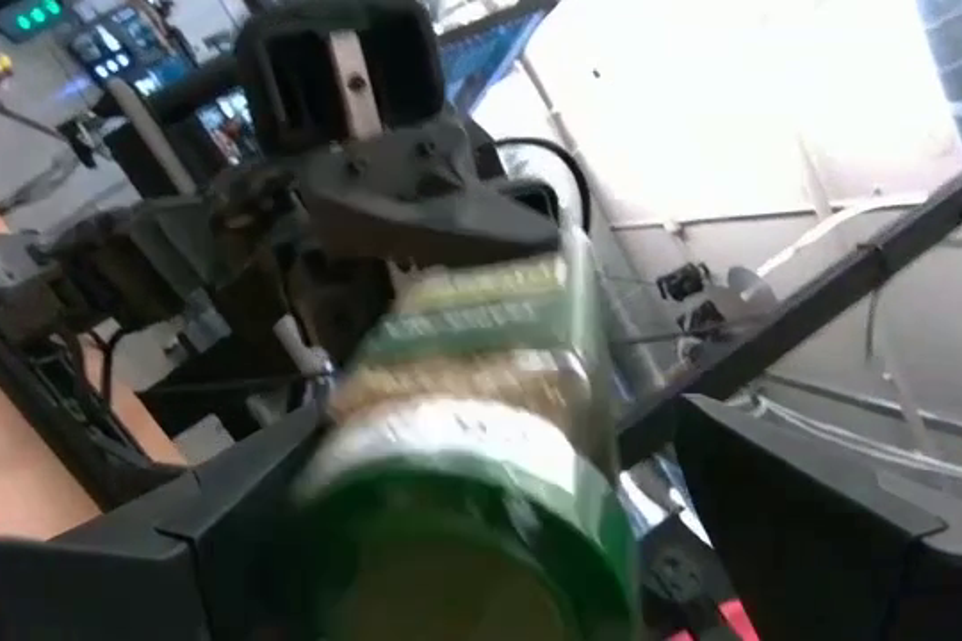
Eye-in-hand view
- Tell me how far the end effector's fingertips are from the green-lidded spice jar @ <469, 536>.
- The gap is 0.046 metres.
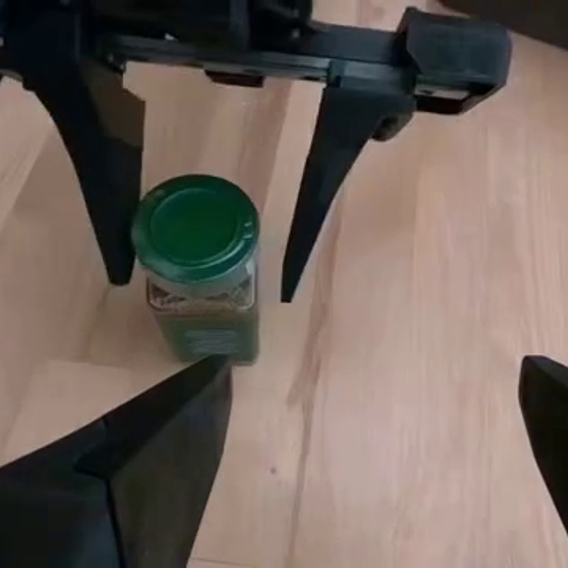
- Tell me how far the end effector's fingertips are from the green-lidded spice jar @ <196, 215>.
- The gap is 0.102 metres.
